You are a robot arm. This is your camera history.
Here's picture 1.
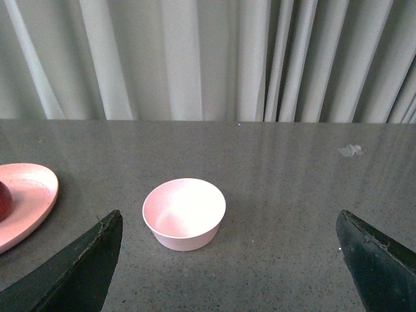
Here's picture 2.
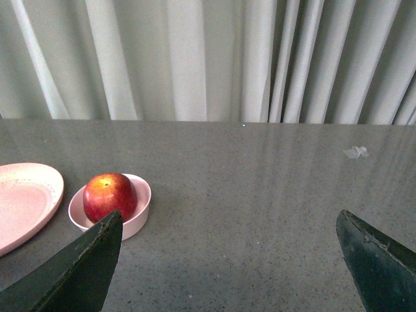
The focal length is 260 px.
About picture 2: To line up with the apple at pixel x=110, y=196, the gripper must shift left.
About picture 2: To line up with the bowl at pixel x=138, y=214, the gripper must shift left.
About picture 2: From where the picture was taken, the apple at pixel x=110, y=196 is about 353 millimetres away.
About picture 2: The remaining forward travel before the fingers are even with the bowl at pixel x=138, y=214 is 193 millimetres.
